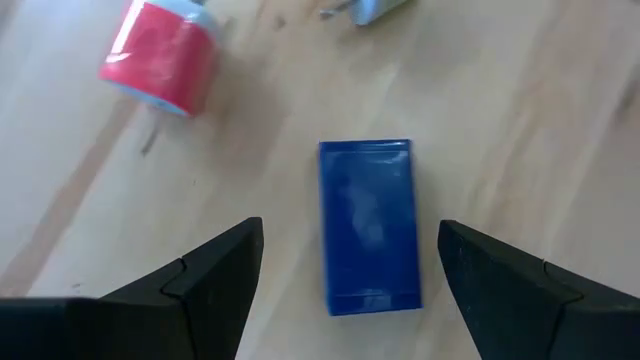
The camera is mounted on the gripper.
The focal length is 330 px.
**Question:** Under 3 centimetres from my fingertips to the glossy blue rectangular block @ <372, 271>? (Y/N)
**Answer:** Y

